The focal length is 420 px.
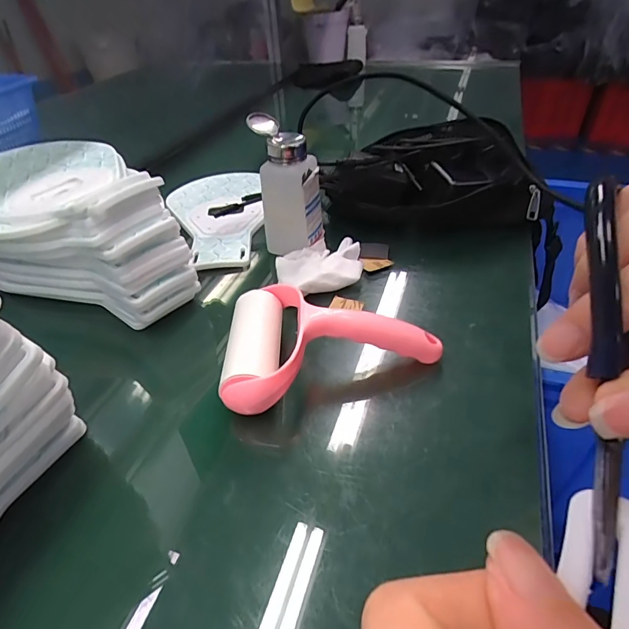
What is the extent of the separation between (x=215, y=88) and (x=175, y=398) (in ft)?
3.671

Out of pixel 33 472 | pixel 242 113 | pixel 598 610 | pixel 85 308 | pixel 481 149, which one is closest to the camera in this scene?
pixel 598 610

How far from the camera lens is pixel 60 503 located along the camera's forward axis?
30.5cm

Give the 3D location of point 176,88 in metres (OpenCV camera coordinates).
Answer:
(-0.436, -0.713, 1.336)

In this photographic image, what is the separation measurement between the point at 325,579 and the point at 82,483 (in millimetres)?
197

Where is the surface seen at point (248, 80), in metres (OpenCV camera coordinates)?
(-0.194, -0.693, 1.256)

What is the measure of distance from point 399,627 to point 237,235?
0.496 m

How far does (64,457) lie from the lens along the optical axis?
0.312 meters

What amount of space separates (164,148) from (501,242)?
142.9 cm

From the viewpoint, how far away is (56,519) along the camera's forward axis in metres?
0.302

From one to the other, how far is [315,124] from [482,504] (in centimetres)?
125.4

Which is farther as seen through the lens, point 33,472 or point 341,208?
point 341,208

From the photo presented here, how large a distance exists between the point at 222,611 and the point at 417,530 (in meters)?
0.122

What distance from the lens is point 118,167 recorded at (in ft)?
1.507

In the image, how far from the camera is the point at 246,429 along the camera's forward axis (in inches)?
13.37

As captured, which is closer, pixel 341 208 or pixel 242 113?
pixel 341 208

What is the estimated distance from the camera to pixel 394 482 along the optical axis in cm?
28.4

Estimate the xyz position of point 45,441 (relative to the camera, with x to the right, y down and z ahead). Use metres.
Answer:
(-0.188, 0.089, 0.297)

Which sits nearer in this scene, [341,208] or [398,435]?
[398,435]

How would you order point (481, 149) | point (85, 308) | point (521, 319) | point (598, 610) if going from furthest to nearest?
point (481, 149) > point (85, 308) > point (521, 319) > point (598, 610)

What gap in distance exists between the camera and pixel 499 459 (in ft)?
0.970

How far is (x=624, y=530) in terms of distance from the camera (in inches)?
3.71

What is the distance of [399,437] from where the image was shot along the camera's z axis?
1.009ft
